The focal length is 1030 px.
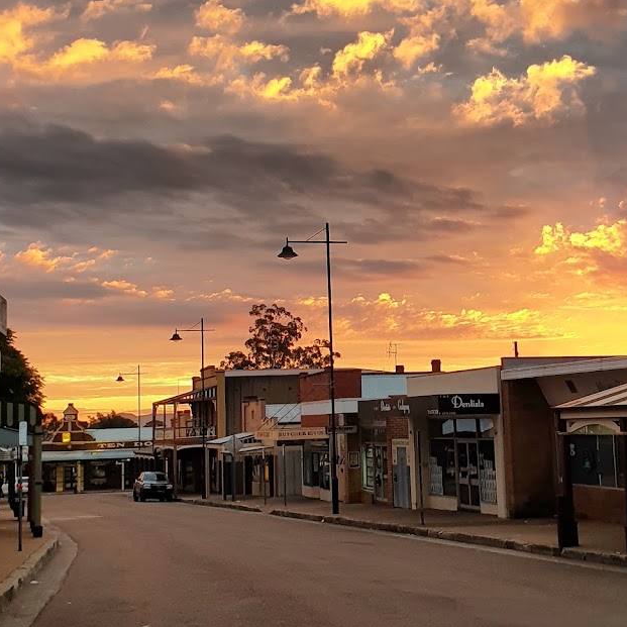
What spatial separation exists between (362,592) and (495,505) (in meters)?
15.7

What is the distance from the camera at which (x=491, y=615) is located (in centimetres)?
1192

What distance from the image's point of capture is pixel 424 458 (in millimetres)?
34774

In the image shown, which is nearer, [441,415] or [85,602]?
[85,602]

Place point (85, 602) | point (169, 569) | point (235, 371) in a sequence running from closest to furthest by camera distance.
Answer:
1. point (85, 602)
2. point (169, 569)
3. point (235, 371)

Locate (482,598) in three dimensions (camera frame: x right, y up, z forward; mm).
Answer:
(2236, -3773, 13508)

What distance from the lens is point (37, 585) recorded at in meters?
17.9

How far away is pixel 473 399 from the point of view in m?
28.7

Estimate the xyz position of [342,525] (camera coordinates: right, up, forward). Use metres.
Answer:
(0.91, -6.52, 31.62)

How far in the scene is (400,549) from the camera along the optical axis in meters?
21.8

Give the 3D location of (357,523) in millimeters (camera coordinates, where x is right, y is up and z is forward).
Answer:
(1353, -6346, 31024)

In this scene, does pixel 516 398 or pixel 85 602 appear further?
pixel 516 398

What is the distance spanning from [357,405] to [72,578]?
23.3 m

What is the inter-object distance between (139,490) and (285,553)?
41688mm

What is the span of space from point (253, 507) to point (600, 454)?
76.5 ft

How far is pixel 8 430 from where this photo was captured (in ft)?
119

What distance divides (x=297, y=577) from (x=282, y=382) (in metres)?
56.8

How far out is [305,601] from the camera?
13.5 metres

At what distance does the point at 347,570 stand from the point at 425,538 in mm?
8273

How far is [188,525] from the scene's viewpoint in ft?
107

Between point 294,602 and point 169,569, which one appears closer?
point 294,602

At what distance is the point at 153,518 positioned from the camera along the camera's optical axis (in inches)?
1521

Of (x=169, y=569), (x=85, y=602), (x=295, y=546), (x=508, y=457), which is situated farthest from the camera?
(x=508, y=457)
